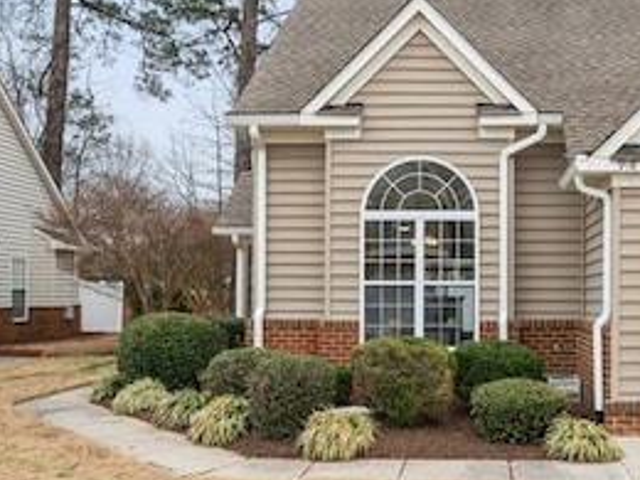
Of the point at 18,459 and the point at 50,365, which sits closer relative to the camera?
the point at 18,459

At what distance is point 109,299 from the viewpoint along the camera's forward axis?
110 feet

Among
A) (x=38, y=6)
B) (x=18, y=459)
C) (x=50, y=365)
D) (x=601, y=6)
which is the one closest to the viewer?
(x=18, y=459)

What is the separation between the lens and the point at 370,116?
41.9 ft

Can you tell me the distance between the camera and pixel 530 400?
9890 millimetres

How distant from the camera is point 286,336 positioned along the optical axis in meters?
13.3

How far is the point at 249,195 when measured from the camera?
16.8 m

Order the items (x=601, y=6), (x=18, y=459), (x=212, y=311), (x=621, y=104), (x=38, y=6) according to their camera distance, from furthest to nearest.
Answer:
(x=38, y=6) > (x=212, y=311) > (x=601, y=6) > (x=621, y=104) > (x=18, y=459)

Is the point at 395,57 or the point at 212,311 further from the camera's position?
the point at 212,311

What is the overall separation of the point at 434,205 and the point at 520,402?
142 inches

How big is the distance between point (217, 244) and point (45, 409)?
34.5 feet

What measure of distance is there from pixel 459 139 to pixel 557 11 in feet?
14.9

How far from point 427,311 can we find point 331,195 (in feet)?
6.40

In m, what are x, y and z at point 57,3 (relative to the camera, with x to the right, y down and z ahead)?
(-7.56, -6.96, 29.95)

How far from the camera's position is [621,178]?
406 inches

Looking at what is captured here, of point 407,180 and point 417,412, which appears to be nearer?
point 417,412

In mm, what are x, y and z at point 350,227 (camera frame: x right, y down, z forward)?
(419, -165, 12875)

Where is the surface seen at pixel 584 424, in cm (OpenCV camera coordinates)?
(262, 183, 967)

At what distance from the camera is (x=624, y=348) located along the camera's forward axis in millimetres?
10343

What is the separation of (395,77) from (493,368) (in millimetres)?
3986

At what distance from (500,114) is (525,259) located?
207cm

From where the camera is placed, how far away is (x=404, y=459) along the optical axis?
9.57 metres

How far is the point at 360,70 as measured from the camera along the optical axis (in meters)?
12.7
